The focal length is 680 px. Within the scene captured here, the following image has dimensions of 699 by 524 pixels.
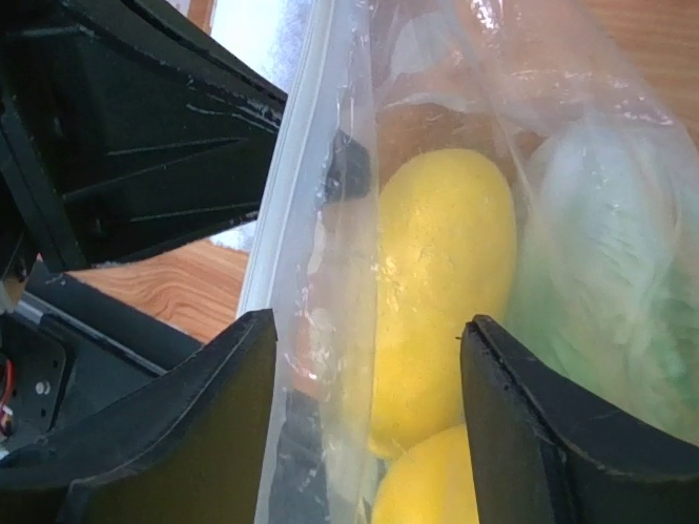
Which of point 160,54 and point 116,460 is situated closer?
point 116,460

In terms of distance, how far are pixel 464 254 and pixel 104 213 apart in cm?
10.7

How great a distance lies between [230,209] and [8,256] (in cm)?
5.6

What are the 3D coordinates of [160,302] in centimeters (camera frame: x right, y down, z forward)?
(-13.3, 2.9, 48.4)

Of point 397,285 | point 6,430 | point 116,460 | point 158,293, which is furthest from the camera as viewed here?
point 6,430

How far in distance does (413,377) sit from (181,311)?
289 millimetres

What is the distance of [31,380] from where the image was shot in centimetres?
53.9

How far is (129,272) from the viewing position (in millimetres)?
500

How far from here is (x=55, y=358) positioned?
52.6 cm

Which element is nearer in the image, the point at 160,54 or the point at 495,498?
the point at 495,498

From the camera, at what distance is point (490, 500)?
108 mm

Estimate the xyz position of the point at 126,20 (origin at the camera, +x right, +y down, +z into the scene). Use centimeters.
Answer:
(-4.9, -5.4, 14.9)

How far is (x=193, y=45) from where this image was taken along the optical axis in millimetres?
166

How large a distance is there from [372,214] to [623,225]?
9.6cm

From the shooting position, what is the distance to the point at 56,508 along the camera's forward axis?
5.1 centimetres

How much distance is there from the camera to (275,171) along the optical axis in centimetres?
15.4

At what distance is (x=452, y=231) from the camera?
0.21m

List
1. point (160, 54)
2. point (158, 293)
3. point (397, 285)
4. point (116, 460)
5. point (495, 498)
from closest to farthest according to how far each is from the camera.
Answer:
point (116, 460) → point (495, 498) → point (160, 54) → point (397, 285) → point (158, 293)

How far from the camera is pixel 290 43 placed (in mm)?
356

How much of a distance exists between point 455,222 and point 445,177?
0.01m

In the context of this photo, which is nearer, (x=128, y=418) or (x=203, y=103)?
(x=128, y=418)

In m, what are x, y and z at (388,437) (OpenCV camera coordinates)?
(0.013, 0.058, 0.225)

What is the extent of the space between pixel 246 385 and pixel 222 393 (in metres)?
0.02
